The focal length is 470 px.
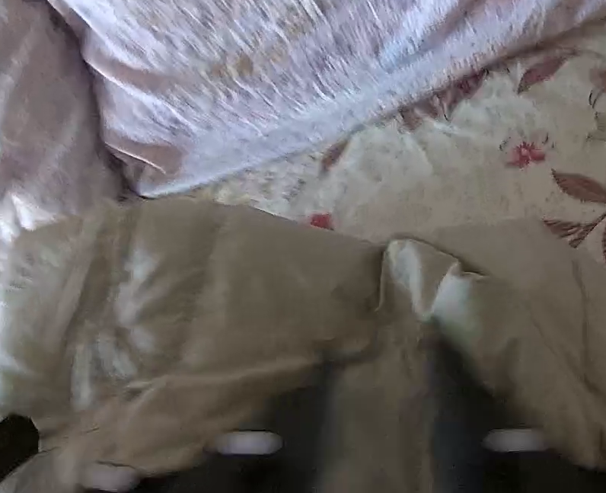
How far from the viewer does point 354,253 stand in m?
0.164

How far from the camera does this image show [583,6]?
202 mm

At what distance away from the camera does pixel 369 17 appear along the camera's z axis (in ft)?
0.802

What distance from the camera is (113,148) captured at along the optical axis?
35.8 cm

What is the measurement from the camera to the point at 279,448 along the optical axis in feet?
0.266

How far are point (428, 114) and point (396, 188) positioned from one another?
52 mm

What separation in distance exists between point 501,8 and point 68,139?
341mm

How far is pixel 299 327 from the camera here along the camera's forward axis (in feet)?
0.499

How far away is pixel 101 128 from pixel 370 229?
0.853 feet

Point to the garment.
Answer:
(203, 318)

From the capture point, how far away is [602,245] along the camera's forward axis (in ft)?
0.546

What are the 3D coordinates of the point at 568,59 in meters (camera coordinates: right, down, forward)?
(0.148, -0.108, 0.220)

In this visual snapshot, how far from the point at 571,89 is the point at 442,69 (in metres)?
0.074

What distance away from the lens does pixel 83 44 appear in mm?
333

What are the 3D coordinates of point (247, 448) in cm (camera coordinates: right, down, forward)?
(-1.1, 3.7, 8.1)

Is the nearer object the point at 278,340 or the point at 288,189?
the point at 278,340

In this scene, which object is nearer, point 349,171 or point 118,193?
point 349,171

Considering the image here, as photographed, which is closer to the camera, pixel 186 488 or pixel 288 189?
pixel 186 488
